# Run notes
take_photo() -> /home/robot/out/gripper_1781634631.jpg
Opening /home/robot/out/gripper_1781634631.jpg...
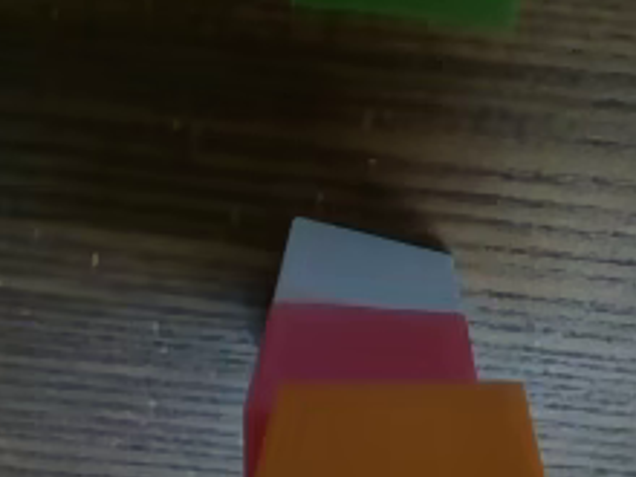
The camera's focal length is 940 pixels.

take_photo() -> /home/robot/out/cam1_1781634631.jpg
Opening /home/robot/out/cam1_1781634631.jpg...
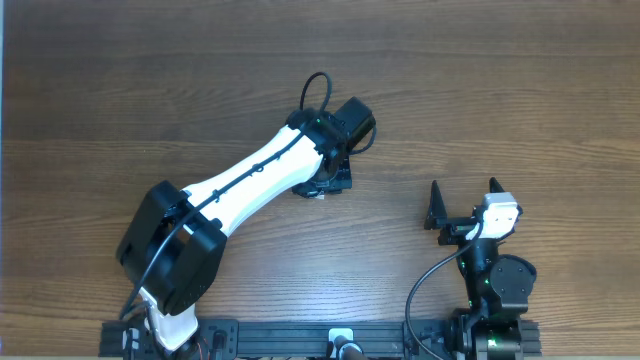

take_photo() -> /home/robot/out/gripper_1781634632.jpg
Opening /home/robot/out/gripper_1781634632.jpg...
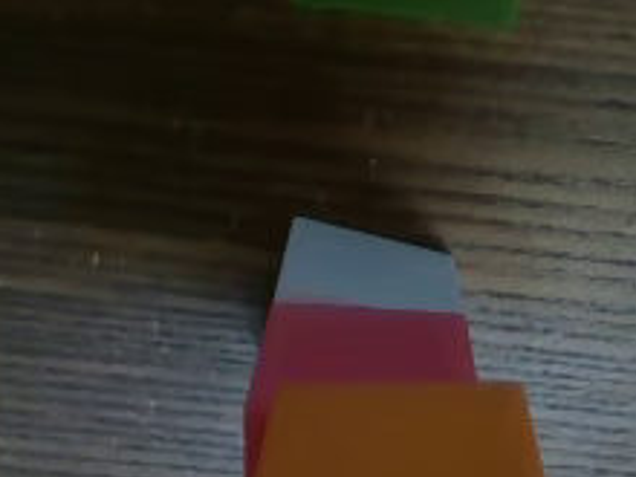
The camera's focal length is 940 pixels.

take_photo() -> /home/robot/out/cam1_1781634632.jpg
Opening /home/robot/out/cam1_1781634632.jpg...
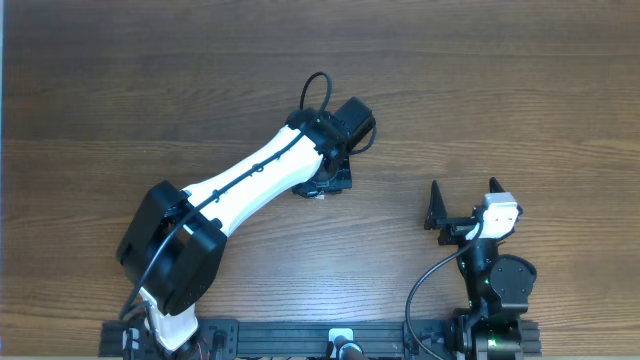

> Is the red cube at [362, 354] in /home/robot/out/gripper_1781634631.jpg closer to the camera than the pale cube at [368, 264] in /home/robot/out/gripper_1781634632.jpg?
yes
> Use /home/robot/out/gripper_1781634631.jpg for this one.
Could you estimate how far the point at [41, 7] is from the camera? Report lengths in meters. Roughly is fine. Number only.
0.14
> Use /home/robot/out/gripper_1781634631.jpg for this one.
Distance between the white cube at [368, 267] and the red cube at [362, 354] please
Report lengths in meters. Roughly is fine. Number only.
0.03
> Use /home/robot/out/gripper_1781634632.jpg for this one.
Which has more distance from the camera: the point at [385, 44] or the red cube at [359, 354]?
point at [385, 44]
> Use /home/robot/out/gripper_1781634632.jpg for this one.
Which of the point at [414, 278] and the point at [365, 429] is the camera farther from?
point at [414, 278]
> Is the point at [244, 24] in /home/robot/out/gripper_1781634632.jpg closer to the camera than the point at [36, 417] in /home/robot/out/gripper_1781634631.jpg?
yes
